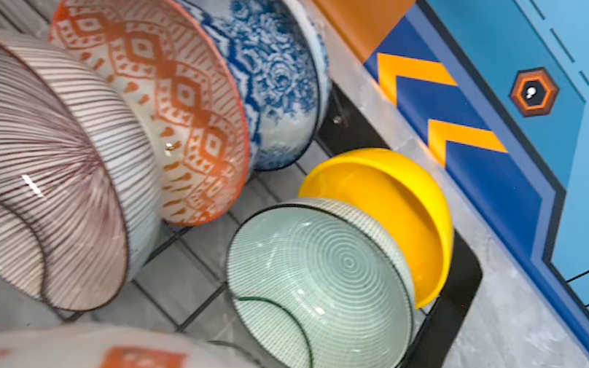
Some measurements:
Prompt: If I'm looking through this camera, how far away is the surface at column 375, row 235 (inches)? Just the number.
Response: 9.7

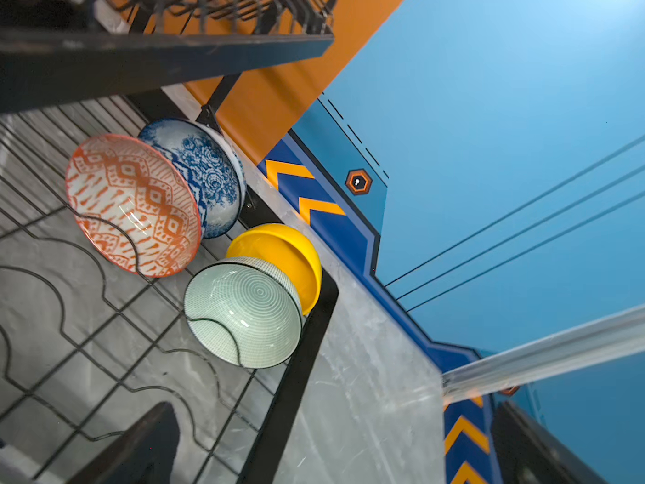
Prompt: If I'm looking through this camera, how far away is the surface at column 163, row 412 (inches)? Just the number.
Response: 3.5

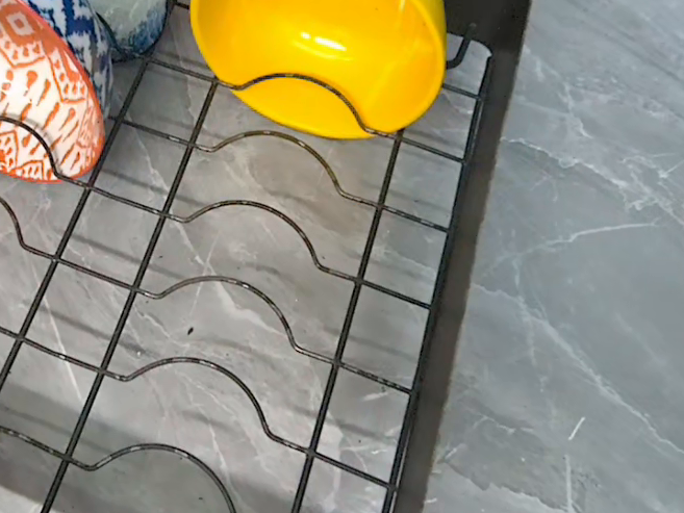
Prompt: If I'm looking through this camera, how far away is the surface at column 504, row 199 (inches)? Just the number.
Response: 14.2

